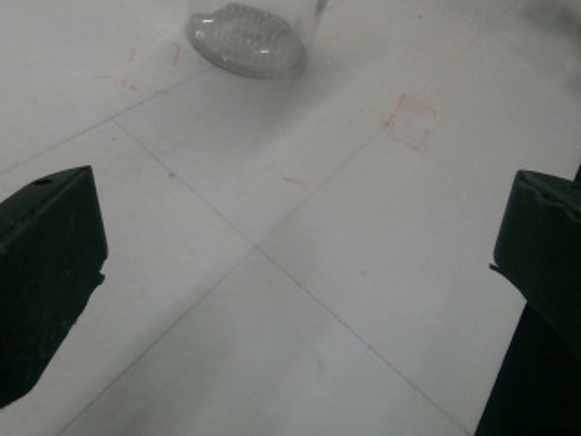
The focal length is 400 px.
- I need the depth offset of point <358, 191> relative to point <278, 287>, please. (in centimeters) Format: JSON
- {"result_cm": 4.0}
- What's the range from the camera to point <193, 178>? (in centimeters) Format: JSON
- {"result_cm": 17.5}
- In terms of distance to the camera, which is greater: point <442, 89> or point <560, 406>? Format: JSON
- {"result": "point <442, 89>"}
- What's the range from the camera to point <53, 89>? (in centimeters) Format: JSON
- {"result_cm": 18.1}
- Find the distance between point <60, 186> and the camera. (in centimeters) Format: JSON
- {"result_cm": 7.3}
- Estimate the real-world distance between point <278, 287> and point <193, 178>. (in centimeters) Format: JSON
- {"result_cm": 6.2}
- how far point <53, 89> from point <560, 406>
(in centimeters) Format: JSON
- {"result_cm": 26.1}
